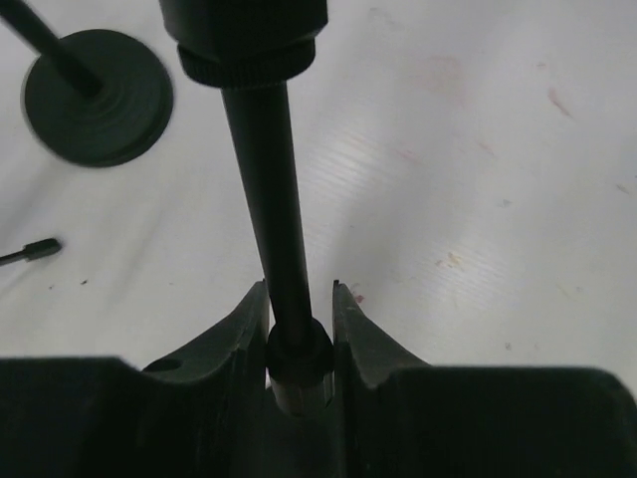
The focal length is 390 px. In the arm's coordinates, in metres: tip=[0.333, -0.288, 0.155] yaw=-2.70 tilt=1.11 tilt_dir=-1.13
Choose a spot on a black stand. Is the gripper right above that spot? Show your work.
Black stand: at (98, 90)
Where the gripper would land: (304, 292)
Error right in the image ≈ -0.157 m
Error up in the image ≈ 0.161 m
Image right, in the arm's axes = (cos(yaw), sin(yaw)) = (cos(-2.70), sin(-2.70)) = (-0.904, -0.427)
Image up, in the arm's axes = (-sin(yaw), cos(yaw)) = (0.427, -0.904)
Move = error right · image right + error up · image up = -0.157 · (-0.904, -0.427) + 0.161 · (0.427, -0.904) = (0.211, -0.079) m
Goal = tip + move = (0.333, -0.288) + (0.211, -0.079) = (0.544, -0.367) m
Distance to move = √(0.211² + (-0.079)²) = 0.225 m
Lined up (within 0.02 m)? 0.225 ≥ 0.02, so no
